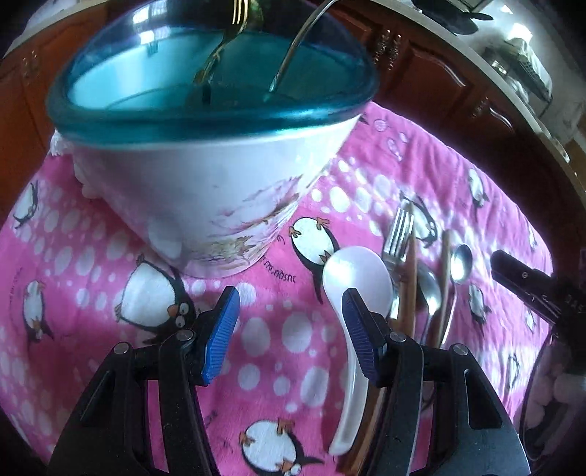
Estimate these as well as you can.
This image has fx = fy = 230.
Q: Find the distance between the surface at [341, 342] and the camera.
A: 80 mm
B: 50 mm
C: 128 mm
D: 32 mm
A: C: 128 mm
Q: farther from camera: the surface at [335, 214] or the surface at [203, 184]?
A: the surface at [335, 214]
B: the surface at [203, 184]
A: A: the surface at [335, 214]
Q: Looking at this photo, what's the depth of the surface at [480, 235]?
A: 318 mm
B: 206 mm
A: B: 206 mm
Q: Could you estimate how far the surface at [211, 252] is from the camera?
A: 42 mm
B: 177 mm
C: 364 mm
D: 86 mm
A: D: 86 mm
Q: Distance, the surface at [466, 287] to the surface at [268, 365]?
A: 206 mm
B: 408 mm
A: A: 206 mm
